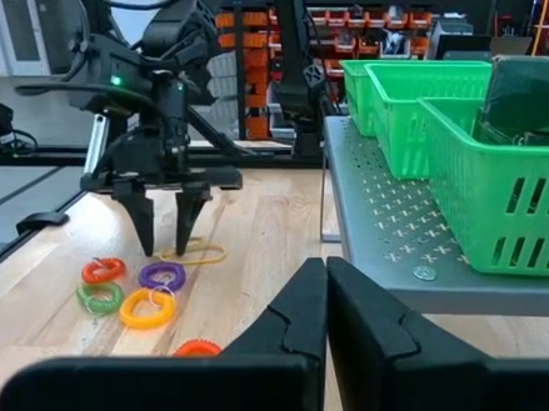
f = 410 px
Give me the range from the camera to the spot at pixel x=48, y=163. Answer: 75.6 cm
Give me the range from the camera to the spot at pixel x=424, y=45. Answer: 205.1 cm
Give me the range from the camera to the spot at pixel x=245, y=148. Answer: 77.0 cm
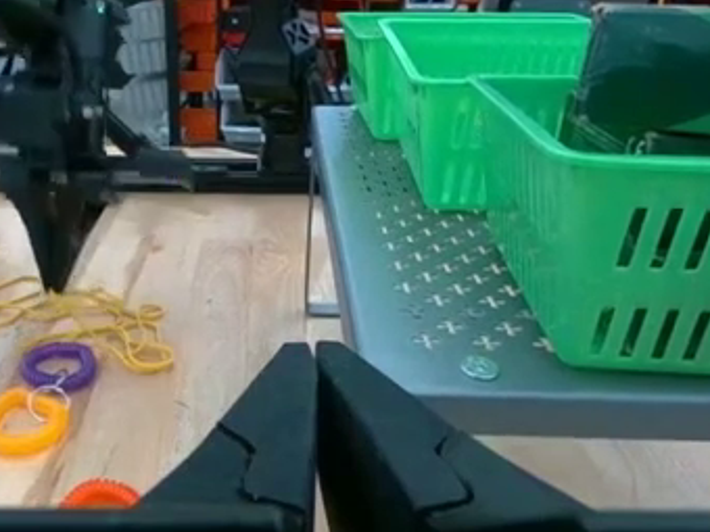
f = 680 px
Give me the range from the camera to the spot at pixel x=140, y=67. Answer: 242.1 cm
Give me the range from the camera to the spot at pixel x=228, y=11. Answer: 233.1 cm
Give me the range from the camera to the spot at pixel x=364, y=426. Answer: 7.6 cm
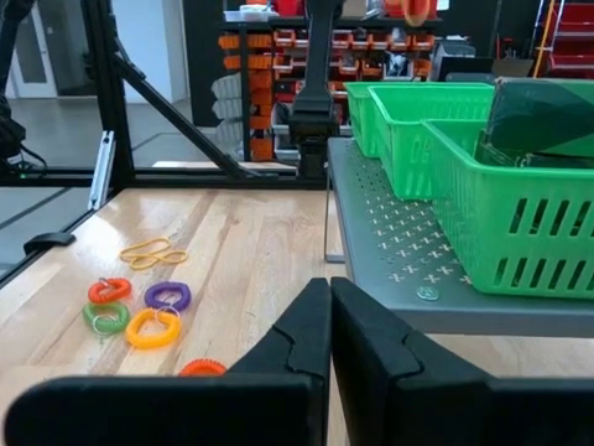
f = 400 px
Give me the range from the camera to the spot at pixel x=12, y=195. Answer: 274.6 cm
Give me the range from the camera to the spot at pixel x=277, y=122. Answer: 243.7 cm
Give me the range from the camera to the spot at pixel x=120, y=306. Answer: 40.0 cm
